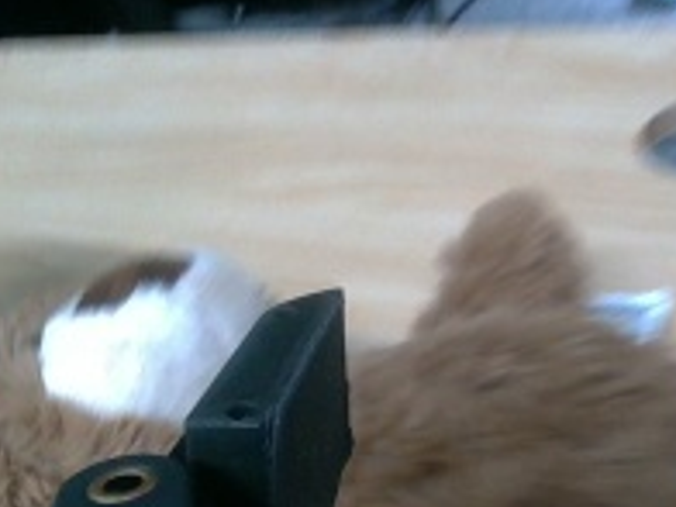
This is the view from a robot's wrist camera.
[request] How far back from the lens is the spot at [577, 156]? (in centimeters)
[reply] 32.0 centimeters from the camera.
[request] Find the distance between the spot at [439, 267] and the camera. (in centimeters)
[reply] The spot at [439, 267] sits about 30.4 centimeters away.
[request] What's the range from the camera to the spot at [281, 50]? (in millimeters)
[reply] 471 millimeters.
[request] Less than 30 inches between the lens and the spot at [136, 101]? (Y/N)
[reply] Y
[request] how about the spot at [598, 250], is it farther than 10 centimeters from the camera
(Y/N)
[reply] Y
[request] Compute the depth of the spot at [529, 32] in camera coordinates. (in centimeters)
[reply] I'd say 39.5 centimeters.
